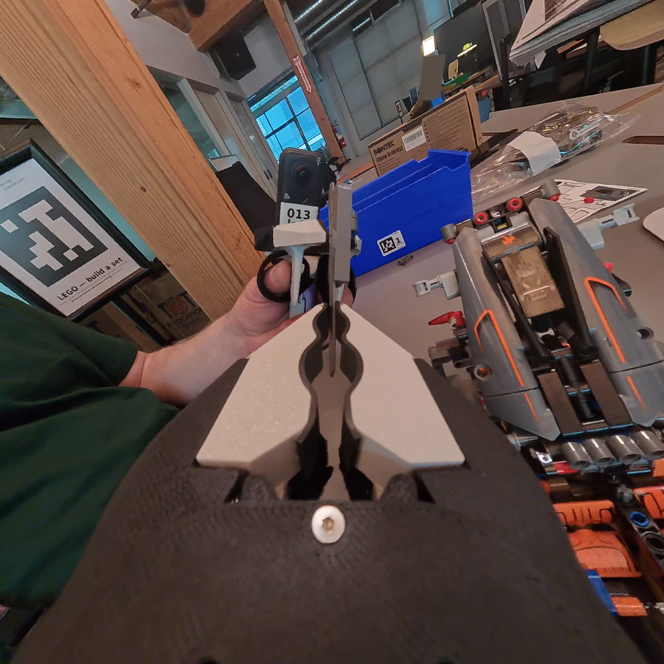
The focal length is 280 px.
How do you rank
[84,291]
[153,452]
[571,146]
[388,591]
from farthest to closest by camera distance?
[84,291]
[571,146]
[153,452]
[388,591]

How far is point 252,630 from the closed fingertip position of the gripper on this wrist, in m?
0.13

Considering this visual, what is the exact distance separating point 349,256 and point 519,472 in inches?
4.25

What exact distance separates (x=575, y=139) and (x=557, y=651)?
2.055 ft

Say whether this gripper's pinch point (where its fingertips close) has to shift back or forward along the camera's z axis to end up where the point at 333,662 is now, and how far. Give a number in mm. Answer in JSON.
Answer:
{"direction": "back", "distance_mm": 116}

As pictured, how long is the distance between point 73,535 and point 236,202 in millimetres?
1218

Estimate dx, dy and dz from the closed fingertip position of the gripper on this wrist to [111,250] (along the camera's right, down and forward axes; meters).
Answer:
(-0.523, -0.179, 0.506)

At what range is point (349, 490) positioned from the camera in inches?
8.11

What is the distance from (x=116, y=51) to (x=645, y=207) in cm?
86.1

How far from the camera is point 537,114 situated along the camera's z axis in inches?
30.68

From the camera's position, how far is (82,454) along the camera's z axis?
22.8 cm

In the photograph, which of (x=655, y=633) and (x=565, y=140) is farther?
(x=565, y=140)

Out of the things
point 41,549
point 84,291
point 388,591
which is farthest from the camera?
point 84,291

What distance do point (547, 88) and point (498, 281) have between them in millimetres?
2740

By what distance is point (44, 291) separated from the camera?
62.4cm

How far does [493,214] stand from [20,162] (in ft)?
2.80

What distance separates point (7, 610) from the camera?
0.18m

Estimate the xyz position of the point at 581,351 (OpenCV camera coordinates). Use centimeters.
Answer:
(10.7, 0.8, 11.9)

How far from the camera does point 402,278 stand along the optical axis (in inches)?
16.63

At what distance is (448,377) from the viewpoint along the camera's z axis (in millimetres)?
242

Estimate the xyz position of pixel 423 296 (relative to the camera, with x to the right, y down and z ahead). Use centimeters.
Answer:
(11.7, -4.5, 35.7)

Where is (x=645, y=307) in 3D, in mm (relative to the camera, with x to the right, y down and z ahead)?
(235, -19, 209)

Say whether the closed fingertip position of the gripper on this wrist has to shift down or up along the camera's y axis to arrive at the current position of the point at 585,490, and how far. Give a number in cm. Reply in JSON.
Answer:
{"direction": "down", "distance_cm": 8.9}

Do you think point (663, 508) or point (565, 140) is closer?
point (663, 508)

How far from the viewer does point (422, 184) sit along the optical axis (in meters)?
0.41

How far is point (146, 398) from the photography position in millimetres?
298

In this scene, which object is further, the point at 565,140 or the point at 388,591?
the point at 565,140
